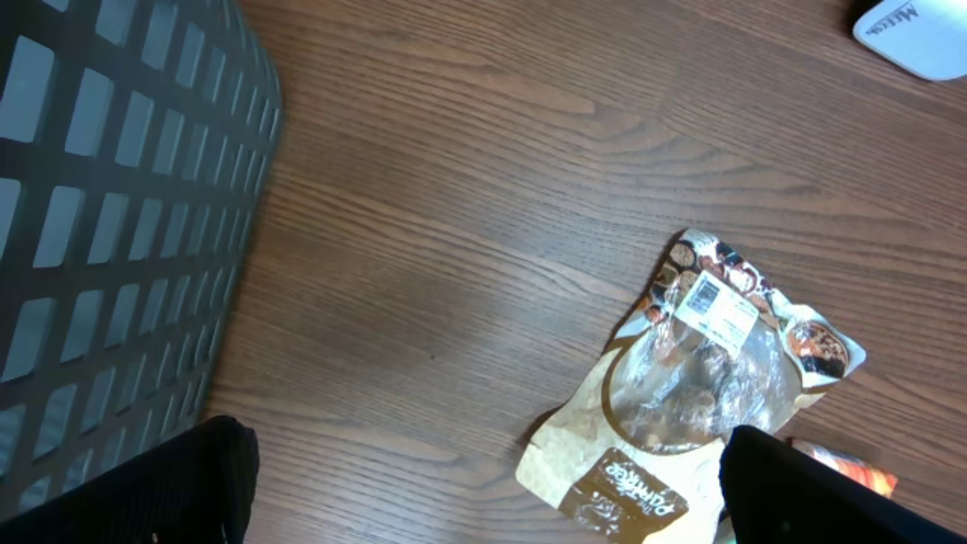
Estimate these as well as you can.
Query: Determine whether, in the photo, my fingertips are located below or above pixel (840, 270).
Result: below
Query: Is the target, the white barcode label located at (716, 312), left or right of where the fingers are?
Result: right
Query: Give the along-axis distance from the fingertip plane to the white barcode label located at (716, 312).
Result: 9.0 inches
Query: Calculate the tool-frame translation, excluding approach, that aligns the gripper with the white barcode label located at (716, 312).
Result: 6.4 inches to the right and 4.1 inches down
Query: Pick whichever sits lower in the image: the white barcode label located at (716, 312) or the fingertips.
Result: the fingertips
